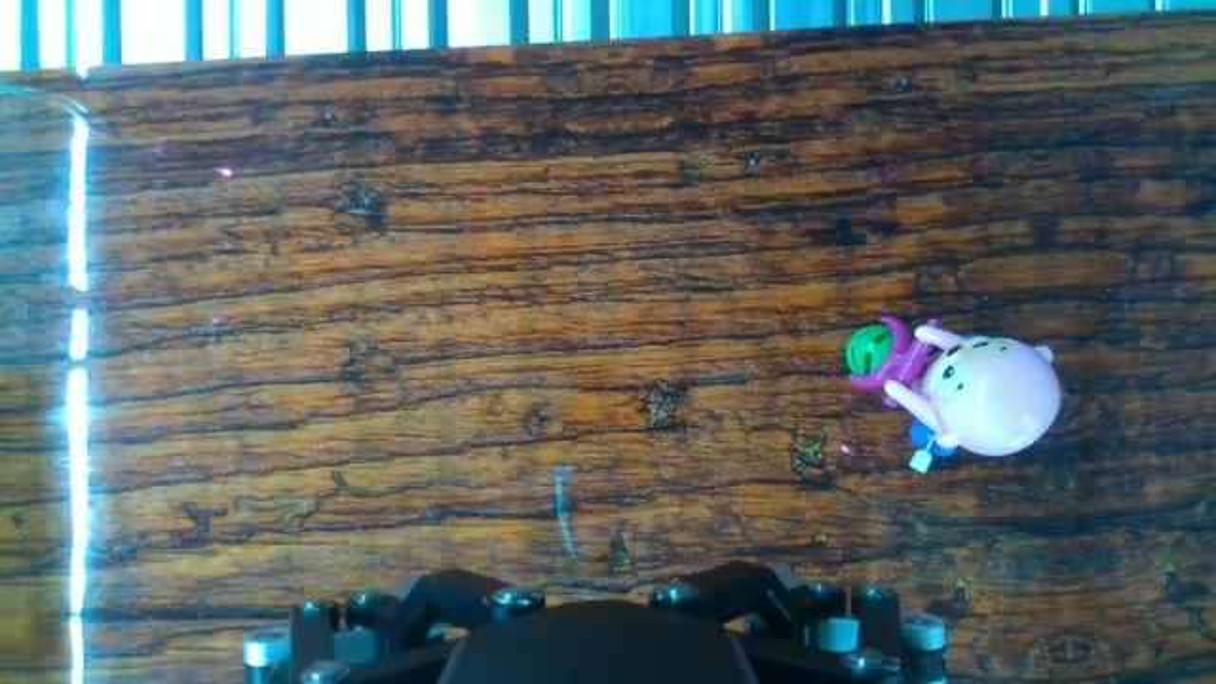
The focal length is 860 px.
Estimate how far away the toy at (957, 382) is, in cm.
34.2
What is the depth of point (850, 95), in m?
0.43
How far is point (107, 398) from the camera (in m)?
0.42
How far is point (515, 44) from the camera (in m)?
0.43
